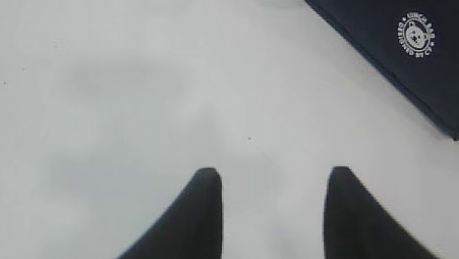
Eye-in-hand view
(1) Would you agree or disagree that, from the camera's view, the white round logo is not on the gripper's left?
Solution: agree
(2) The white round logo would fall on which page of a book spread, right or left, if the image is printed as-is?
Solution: right
